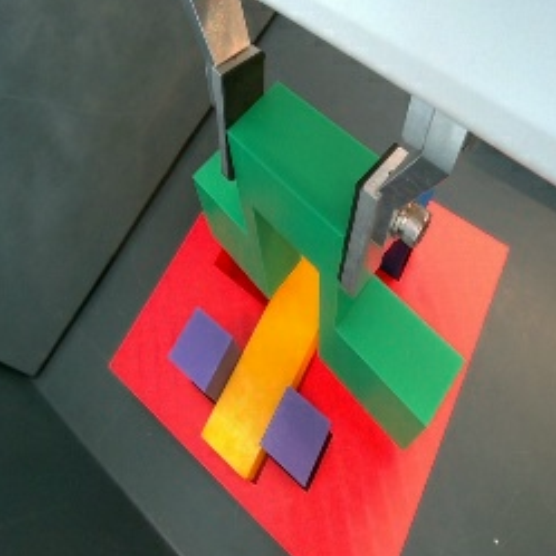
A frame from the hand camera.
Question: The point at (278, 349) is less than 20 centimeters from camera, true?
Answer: no

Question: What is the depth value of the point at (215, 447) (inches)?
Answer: roughly 8.8 inches

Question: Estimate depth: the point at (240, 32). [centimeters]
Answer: roughly 15.0 centimeters

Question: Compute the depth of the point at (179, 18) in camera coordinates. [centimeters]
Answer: roughly 37.7 centimeters

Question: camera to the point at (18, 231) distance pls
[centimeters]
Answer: roughly 31.2 centimeters

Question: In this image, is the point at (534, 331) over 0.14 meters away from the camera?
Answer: yes

